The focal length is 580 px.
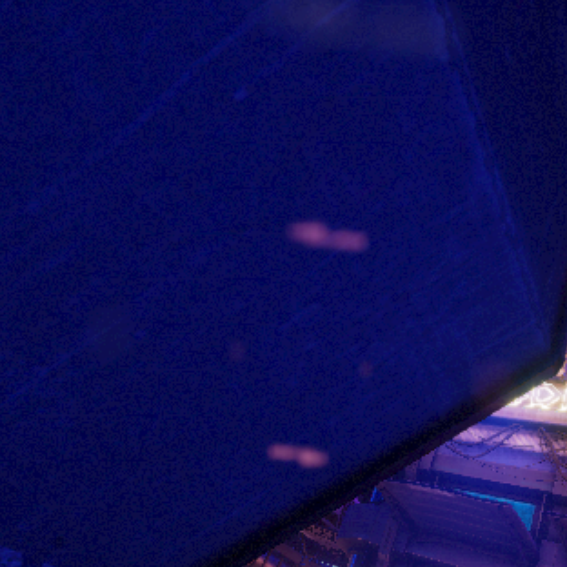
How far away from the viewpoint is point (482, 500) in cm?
1388

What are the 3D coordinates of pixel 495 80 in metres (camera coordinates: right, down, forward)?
(1.22, -1.13, 3.46)

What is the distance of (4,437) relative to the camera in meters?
3.51

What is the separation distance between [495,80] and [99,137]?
2.21 m

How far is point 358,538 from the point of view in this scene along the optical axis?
19.4 meters

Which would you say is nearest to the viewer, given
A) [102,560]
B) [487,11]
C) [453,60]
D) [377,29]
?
[377,29]

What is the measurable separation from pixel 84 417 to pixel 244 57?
7.47 ft

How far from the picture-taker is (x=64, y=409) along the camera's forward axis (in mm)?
3525

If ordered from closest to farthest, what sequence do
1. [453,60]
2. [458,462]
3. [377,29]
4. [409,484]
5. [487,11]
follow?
[377,29] < [453,60] < [487,11] < [409,484] < [458,462]

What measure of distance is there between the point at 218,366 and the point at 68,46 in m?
1.92

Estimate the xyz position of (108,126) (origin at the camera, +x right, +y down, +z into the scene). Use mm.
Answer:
(-769, -672, 2743)

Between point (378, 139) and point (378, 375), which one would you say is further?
point (378, 375)

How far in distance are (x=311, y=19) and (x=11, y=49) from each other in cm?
125

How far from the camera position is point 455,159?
3.34 meters

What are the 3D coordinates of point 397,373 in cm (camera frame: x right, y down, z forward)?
(85, 68, 420)

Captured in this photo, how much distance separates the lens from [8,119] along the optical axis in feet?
8.59

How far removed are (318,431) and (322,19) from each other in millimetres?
2773

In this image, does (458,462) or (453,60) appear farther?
(458,462)

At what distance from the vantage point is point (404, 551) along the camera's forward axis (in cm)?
1809

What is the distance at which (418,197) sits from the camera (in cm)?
341

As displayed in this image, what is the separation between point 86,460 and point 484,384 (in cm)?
306

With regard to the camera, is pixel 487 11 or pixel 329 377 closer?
pixel 487 11

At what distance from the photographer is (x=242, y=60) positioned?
9.04ft
